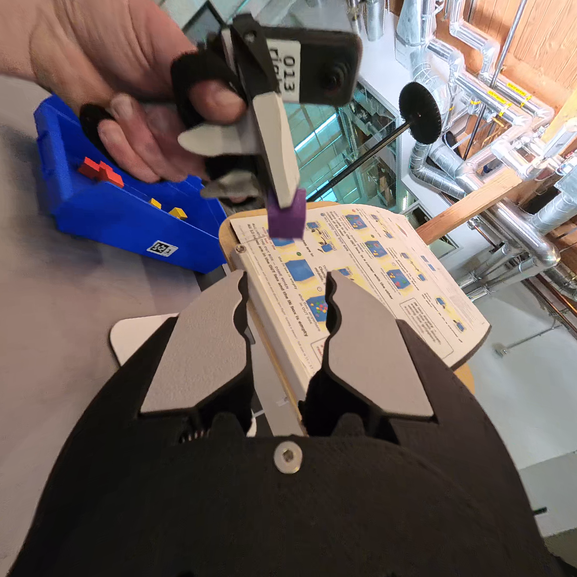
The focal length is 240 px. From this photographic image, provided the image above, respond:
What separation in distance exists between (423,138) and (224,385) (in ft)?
7.15

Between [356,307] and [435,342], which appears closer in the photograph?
[356,307]

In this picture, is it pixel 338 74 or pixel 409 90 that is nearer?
pixel 338 74

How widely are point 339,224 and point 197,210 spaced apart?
0.38 meters

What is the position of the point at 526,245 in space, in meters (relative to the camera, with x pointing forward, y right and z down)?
(2.370, 2.335, -0.422)

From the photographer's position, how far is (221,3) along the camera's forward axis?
363.9cm

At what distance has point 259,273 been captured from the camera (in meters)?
0.29

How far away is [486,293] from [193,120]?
4.59 meters

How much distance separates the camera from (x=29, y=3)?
0.13 metres

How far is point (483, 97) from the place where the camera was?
88.65 inches

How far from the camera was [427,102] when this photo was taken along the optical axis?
1.47 metres

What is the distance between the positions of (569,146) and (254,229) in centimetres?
309.9

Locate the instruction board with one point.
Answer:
(359, 281)

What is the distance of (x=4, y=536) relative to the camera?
153 mm

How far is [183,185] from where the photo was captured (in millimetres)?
544

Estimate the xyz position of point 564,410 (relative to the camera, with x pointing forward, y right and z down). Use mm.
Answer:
(3221, 3676, 1617)

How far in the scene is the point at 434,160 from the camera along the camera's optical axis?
10.585ft
